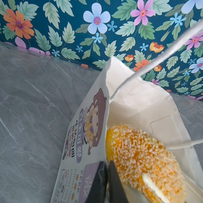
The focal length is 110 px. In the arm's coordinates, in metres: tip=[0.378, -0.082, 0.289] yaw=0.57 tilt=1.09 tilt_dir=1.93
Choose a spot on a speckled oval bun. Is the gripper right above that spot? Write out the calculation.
Speckled oval bun: at (143, 158)
Where the gripper would land: (69, 178)
Gap right in the image: about 0.031 m
Gap up in the image: about 0.006 m
Image right, in the arm's axes = (cos(yaw), sin(yaw)) = (cos(0.57), sin(0.57)) = (0.842, 0.540)
Image up, in the arm's axes = (-sin(yaw), cos(yaw)) = (-0.540, 0.842)
Move = gap right * image right + gap up * image up = 0.031 * (0.842, 0.540) + 0.006 * (-0.540, 0.842) = (0.023, 0.022) m
Target = tip + move = (0.378, -0.082) + (0.023, 0.022) = (0.401, -0.060) m
Distance to move = sqrt(0.023^2 + 0.022^2) = 0.032 m
Lined up (within 0.02 m)? 0.032 >= 0.02, so no
